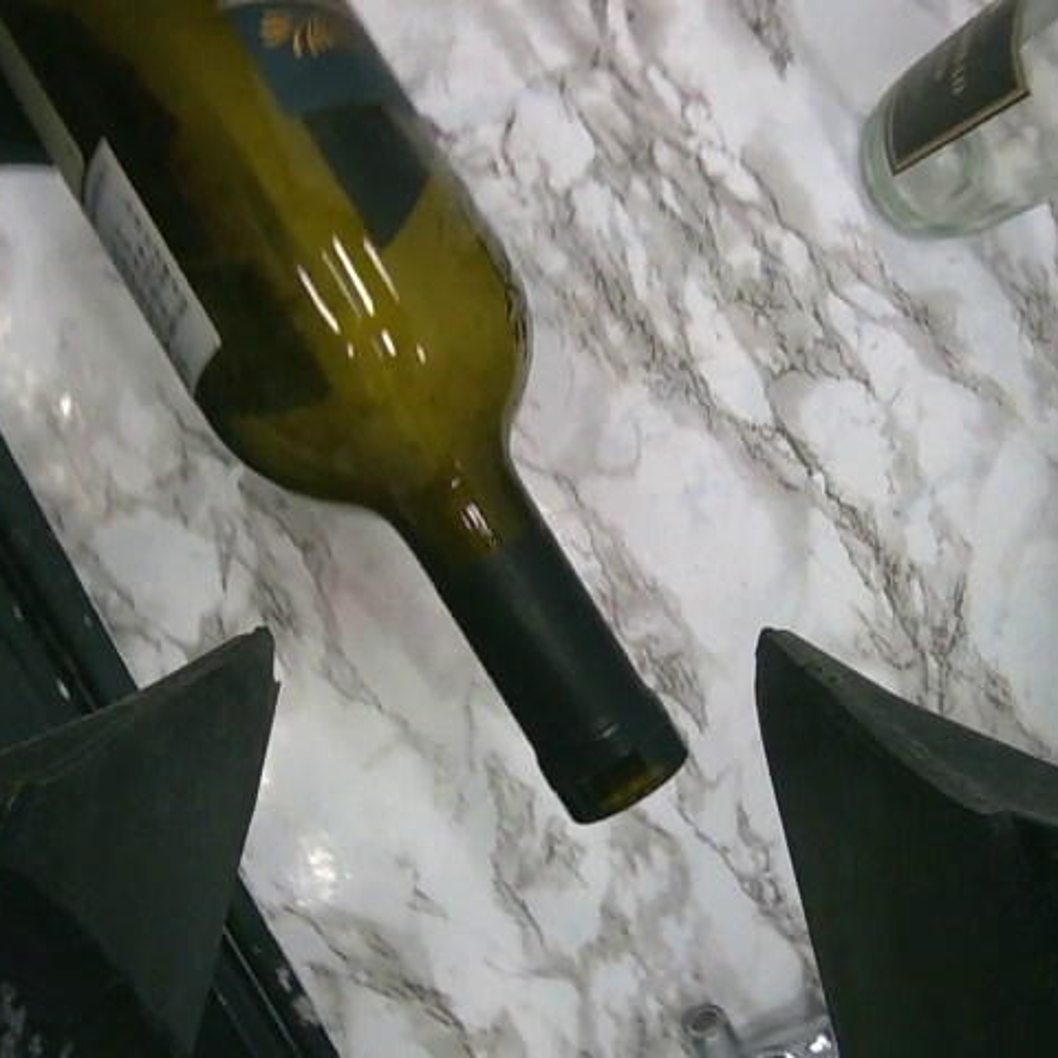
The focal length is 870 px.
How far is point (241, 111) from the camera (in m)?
0.154
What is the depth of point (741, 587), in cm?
40.5
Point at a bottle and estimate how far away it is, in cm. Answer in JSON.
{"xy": [307, 258], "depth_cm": 15.3}
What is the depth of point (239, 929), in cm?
35.8
